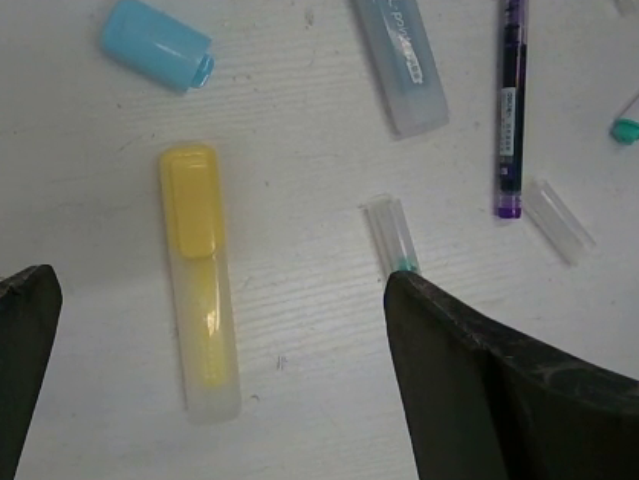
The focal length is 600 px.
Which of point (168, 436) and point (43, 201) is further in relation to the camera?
point (168, 436)

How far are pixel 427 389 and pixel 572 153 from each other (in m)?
0.207

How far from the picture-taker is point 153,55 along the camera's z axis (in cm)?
22.5

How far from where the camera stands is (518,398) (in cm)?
8.2

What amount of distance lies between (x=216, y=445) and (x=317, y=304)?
78mm

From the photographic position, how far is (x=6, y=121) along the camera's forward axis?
0.229 m

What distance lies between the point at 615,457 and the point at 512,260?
238 mm

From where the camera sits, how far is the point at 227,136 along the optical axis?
25.2 cm

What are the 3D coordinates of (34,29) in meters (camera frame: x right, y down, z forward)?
(-0.115, -0.085, 0.227)

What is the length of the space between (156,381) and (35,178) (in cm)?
10.2

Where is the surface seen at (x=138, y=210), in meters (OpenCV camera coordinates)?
(-0.077, -0.013, 0.247)

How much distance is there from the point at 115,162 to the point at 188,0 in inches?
2.92

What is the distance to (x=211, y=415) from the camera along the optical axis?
26.4cm

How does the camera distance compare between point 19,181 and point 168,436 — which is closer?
point 19,181

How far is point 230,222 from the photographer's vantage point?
257 mm

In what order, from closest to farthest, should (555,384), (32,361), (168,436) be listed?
1. (555,384)
2. (32,361)
3. (168,436)

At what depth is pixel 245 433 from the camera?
0.272 metres

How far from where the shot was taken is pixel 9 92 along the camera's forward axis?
228 millimetres

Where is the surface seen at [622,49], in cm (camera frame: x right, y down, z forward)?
(13.8, -8.8, 29.1)

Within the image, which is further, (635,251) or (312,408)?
(635,251)

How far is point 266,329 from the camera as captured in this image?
0.268m

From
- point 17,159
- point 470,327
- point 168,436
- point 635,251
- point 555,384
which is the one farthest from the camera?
point 635,251

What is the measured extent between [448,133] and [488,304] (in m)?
0.082
